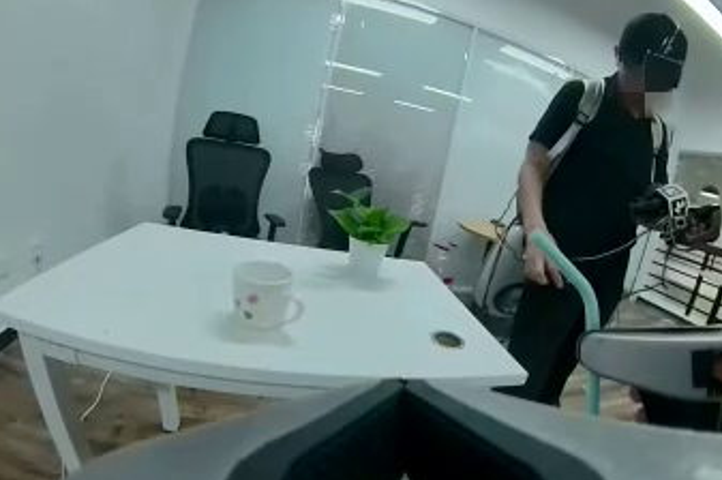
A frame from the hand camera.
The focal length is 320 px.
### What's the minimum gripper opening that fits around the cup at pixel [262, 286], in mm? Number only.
90

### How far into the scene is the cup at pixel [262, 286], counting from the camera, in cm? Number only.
45.7

